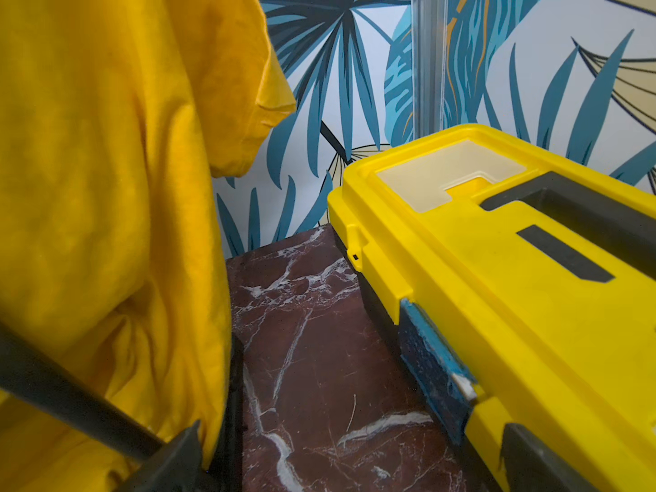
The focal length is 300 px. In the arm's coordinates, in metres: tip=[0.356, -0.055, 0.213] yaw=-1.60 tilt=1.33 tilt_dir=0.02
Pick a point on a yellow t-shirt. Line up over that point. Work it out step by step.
Yellow t-shirt: pixel (91, 104)
Spot straight below the gripper: (360, 463)
Error right in the picture ≈ -0.125 m
Error up in the picture ≈ 0.129 m
Picture right, in the arm's axes = (cos(yaw), sin(yaw)) = (cos(-1.60), sin(-1.60)) = (-0.029, -1.000)
Picture up, in the arm's axes = (-sin(yaw), cos(yaw)) = (1.000, -0.029)
Move = error right * picture right + error up * picture up = -0.125 * (-0.029, -1.000) + 0.129 * (1.000, -0.029) = (0.133, 0.121) m
Goal = tip + move = (0.356, -0.055) + (0.133, 0.121) = (0.489, 0.066) m
Length of the move = sqrt(0.133^2 + 0.121^2) = 0.180 m
Lined up already (within 0.02 m)? 0.180 >= 0.02, so no
